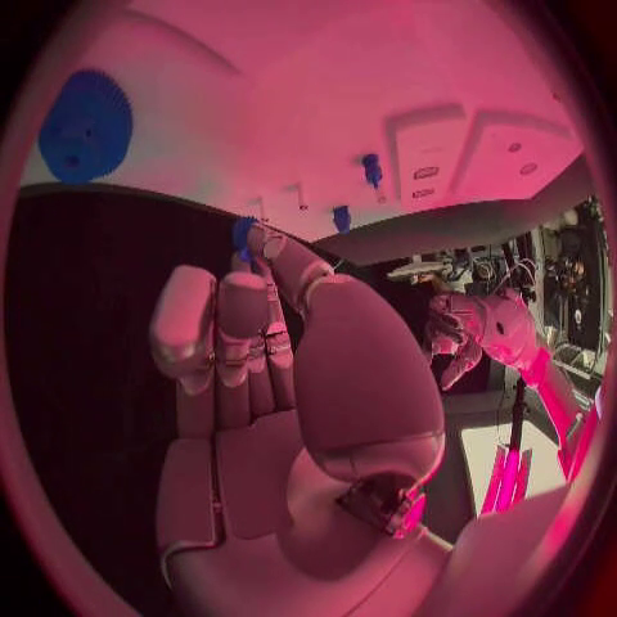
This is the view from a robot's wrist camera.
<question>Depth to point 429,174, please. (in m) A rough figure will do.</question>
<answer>0.11 m</answer>
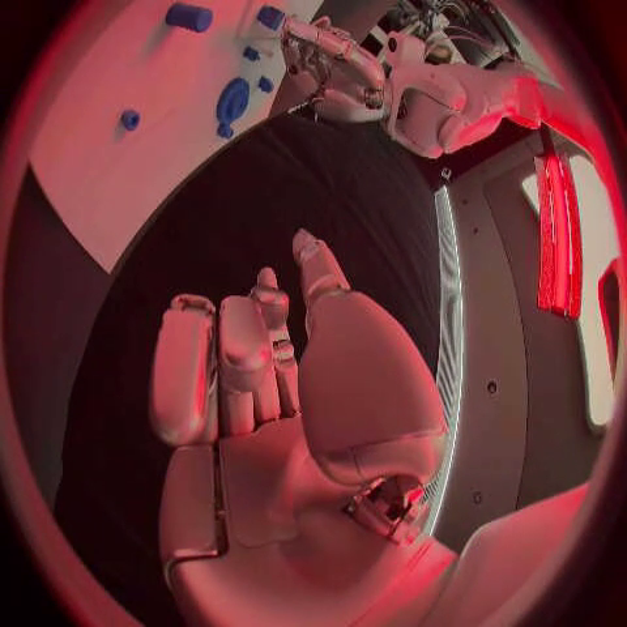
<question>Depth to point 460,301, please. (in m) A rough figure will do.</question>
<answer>1.37 m</answer>
